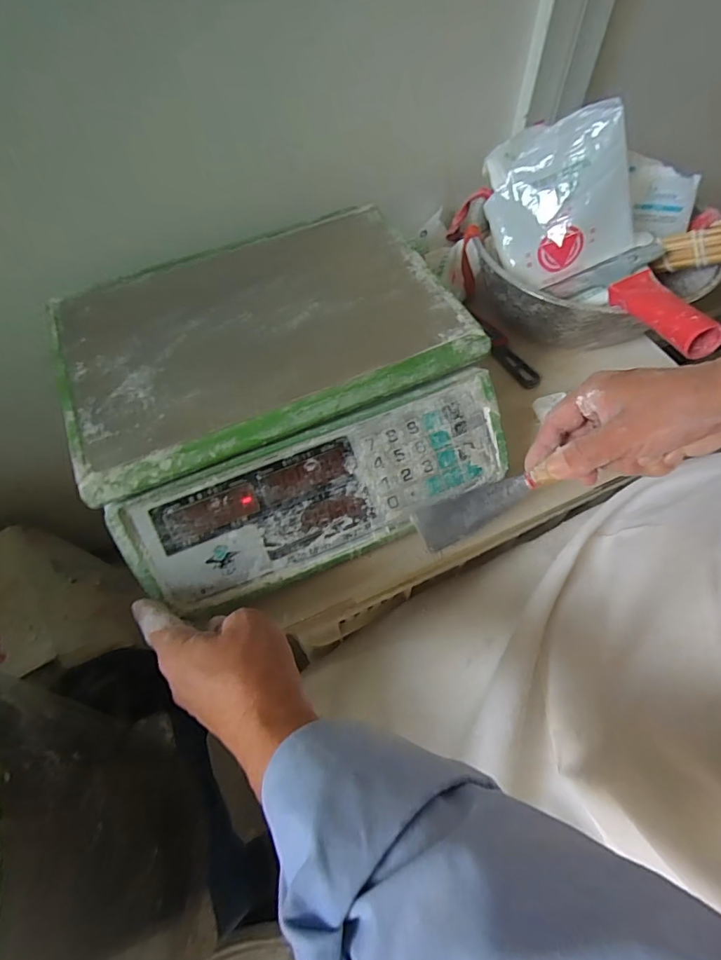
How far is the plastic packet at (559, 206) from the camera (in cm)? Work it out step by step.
Endpoints: (618, 99), (528, 286)
Physical size ≈ 19.7 cm
Apparent size = √((618 - 528)² + (286 - 99)²) = 208 px
Focal length ≈ 460 px
Distance = focal length × physical size / apparent size = 460 × 19.7 / 208 = 43.6 cm
